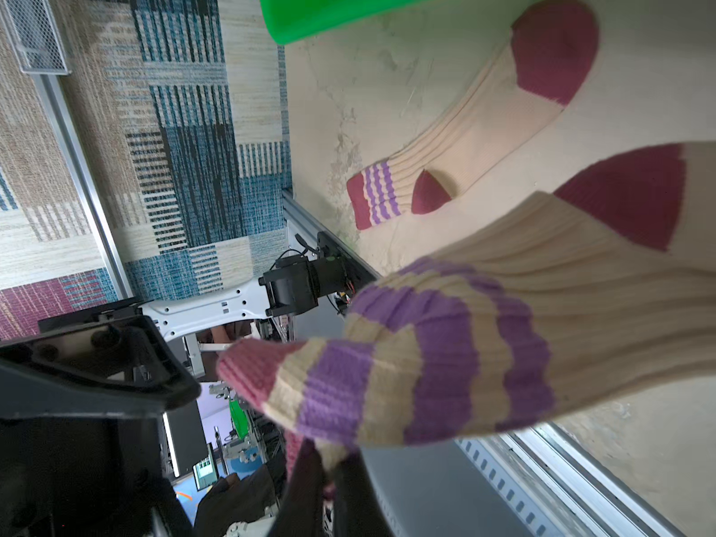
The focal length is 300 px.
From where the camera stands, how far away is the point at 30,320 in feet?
1.875

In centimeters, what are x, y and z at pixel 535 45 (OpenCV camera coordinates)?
(12.3, -14.7, 22.4)

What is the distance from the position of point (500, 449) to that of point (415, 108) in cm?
35.3

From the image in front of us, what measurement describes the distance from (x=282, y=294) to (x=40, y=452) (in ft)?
1.156

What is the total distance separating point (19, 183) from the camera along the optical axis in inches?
18.66

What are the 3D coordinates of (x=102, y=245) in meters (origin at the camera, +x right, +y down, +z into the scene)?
(-0.521, -0.045, 0.564)

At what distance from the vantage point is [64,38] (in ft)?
1.431

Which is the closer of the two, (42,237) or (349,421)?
(349,421)

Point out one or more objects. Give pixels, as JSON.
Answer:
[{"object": "tan sock", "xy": [438, 362]}]

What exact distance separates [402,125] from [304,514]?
358mm

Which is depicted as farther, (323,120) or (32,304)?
(32,304)

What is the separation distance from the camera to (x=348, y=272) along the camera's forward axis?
536 mm

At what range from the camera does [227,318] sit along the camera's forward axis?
453 millimetres

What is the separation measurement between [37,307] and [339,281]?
2.107ft

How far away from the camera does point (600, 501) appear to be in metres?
0.268

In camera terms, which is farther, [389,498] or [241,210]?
[241,210]

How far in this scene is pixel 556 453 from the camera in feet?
0.954

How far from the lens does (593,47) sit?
20.0cm
